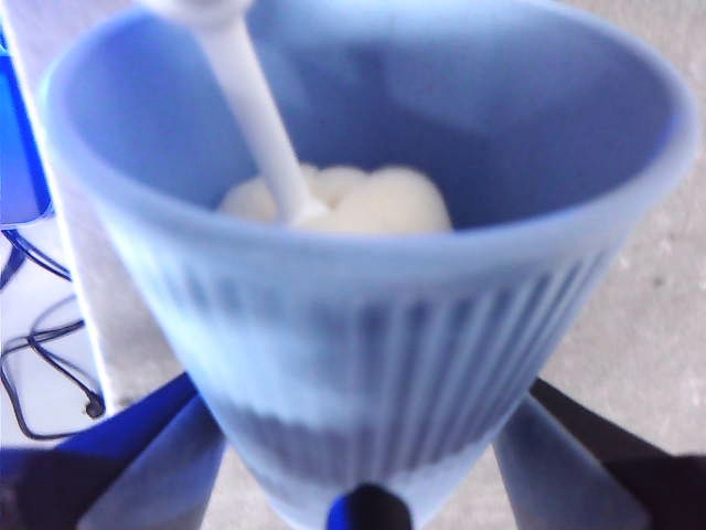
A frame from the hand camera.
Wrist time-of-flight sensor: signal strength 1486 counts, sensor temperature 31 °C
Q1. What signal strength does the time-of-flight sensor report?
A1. The time-of-flight sensor reports a signal strength of 1486 counts.

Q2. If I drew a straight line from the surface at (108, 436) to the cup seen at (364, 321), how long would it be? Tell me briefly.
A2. About 49 mm, straight-line.

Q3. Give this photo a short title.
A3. Blue Cup with White Contents

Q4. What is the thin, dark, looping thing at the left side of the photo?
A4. A black cable

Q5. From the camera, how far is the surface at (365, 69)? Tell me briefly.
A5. Maybe 102 mm.

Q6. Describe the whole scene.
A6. A light blue cup with vertical ridges fills most of the view, with a white stick and something soft-looking and white inside it. Dark gripper parts show at the bottom edge, and the surface behind is a mottled grey. At the left there is a bright blue object and a black cable on a pale surface.

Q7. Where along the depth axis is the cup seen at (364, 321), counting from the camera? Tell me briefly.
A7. About 51 mm from the camera.

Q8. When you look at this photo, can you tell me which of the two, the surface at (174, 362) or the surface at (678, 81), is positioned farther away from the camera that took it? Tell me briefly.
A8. The surface at (174, 362), it's more distant.

